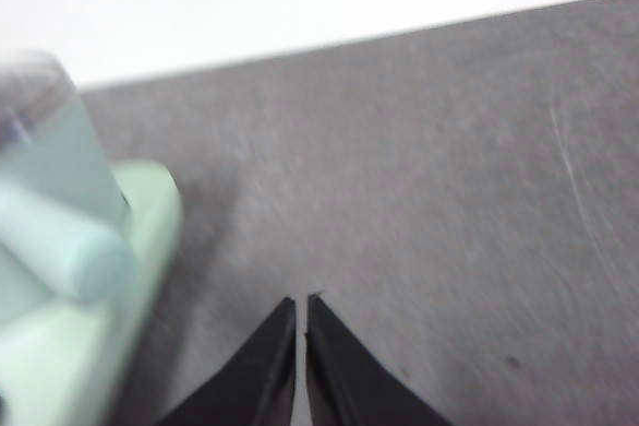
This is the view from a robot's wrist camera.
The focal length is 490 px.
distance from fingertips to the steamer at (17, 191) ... 0.173 meters.
